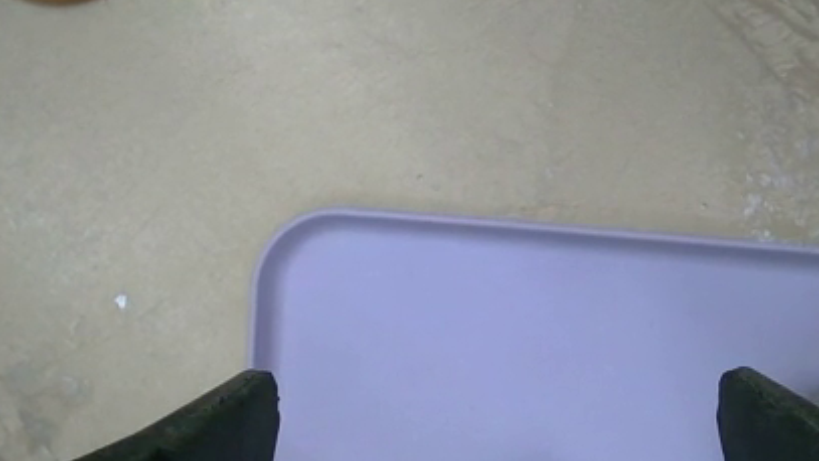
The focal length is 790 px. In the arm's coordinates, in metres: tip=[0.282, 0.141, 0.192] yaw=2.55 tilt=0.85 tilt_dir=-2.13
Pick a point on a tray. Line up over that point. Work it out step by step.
Tray: at (500, 387)
Spot straight below the gripper: (517, 317)
Error right in the picture ≈ -0.007 m
Error up in the picture ≈ -0.029 m
Picture right, in the arm's axes = (cos(yaw), sin(yaw)) = (cos(2.55), sin(2.55)) = (-0.830, 0.558)
Picture up, in the arm's axes = (-sin(yaw), cos(yaw)) = (-0.558, -0.830)
Move = error right × picture right + error up × picture up = -0.007 × (-0.830, 0.558) + (-0.029) × (-0.558, -0.830) = (0.022, 0.020) m
New position = tip + move = (0.282, 0.141) + (0.022, 0.020) = (0.304, 0.161) m
Length of the move = √(0.022² + 0.020²) = 0.030 m
Lined up before moving (within 0.02 m)? 0.030 ≥ 0.02, so no
